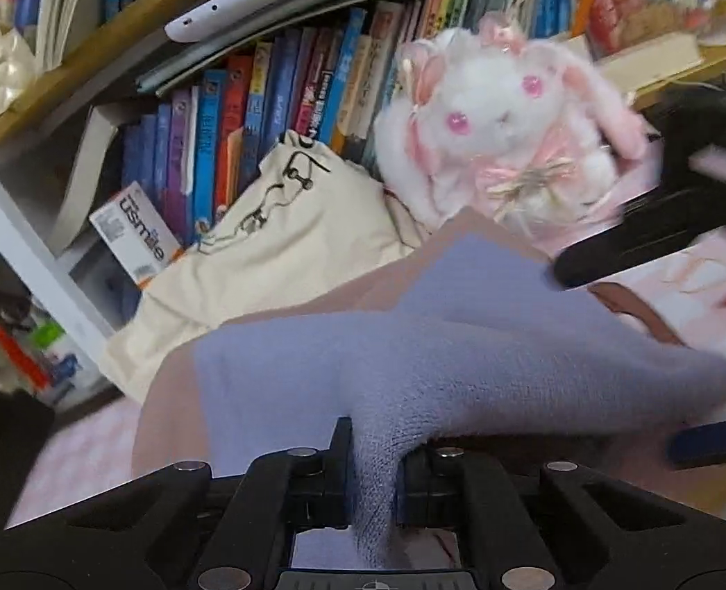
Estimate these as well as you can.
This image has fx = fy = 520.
Please report how much more distance separates the camera from point (293, 116) than from the plush rabbit at (505, 130). [cm] Answer: 14.3
Would point (180, 55) be farther from the viewpoint than point (106, 313)? (yes/no) Answer: No.
Please give distance of point (106, 313) from the plush rabbit at (505, 130). [cm] Answer: 47.6
How far into the scene is point (273, 543), counting from the camera (cm)? Answer: 6.8
